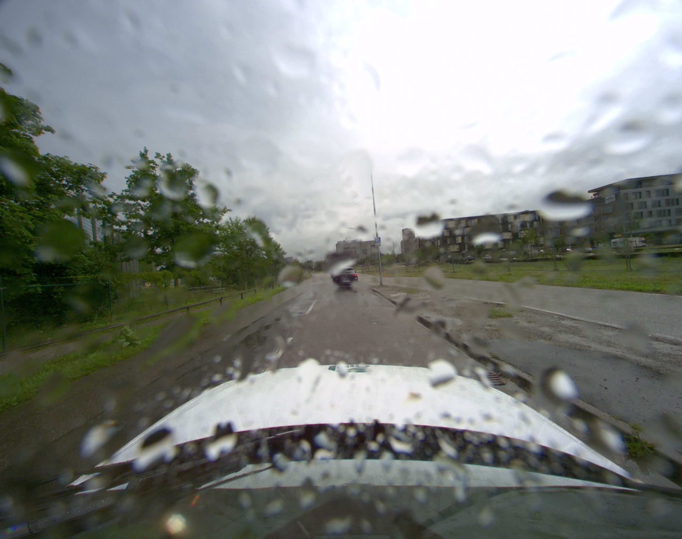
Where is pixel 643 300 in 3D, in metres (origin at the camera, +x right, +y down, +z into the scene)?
(6.77, 0.74, 5.81)

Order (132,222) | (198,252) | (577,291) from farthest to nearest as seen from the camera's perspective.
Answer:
1. (198,252)
2. (132,222)
3. (577,291)

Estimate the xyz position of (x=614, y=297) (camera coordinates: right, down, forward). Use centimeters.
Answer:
(672, 73, 638)

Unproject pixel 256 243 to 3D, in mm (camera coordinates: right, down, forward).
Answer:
(-12018, -3338, 34517)

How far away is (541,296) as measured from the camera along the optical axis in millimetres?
7674

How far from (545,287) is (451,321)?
5.26 meters

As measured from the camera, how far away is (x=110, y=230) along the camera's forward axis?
17.3 metres

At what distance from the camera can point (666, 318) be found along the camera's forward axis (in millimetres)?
4547

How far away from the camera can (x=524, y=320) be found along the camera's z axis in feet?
18.2

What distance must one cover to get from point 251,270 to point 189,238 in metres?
6.44

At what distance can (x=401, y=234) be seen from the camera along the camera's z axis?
18.2 metres

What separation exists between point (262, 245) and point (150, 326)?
27.0m

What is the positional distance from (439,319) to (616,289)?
5382mm

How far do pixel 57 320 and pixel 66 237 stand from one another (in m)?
4.43

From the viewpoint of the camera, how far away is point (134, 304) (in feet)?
62.2

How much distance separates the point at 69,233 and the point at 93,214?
1978 mm

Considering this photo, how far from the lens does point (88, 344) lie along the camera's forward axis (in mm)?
6228

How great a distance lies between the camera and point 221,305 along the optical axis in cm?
1187

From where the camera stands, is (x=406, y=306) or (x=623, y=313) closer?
(x=623, y=313)

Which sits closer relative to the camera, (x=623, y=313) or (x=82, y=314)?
(x=623, y=313)

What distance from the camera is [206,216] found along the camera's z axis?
1910 cm

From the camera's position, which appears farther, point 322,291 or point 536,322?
point 322,291

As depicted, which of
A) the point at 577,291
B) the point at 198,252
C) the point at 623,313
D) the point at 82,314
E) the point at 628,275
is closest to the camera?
the point at 623,313
